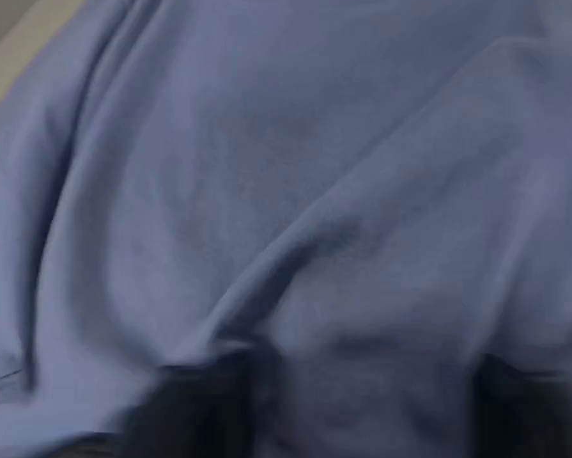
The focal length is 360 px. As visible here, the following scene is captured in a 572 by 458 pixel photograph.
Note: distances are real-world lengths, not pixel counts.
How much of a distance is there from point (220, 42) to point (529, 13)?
194mm

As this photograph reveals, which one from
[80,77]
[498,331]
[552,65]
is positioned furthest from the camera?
[80,77]

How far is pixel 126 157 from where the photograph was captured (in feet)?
0.624

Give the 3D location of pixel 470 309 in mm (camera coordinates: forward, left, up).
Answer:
(129, -72, -33)

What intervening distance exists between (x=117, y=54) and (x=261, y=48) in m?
0.108

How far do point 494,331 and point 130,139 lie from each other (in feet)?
0.675

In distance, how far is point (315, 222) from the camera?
14.8 cm

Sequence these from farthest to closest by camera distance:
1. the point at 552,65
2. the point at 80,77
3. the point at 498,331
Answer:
1. the point at 80,77
2. the point at 552,65
3. the point at 498,331

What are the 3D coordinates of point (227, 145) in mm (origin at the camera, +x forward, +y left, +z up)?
(175, 30, 40)

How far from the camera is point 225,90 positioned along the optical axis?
0.188m

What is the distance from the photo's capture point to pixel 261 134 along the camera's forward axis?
173mm

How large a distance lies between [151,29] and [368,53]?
15.0 cm

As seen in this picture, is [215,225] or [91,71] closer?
[215,225]

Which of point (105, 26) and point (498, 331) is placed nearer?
point (498, 331)

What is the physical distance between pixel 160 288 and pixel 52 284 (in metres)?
0.066

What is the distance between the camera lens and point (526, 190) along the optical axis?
0.445ft

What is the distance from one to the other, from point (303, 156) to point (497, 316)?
4.33 inches

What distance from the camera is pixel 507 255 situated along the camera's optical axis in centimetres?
13.1

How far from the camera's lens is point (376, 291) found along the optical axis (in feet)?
0.453

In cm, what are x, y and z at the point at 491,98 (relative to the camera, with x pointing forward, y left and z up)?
(14.9, -9.9, 6.4)

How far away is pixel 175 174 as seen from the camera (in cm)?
17.8

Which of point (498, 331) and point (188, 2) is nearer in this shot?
point (498, 331)

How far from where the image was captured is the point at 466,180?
14.4 cm
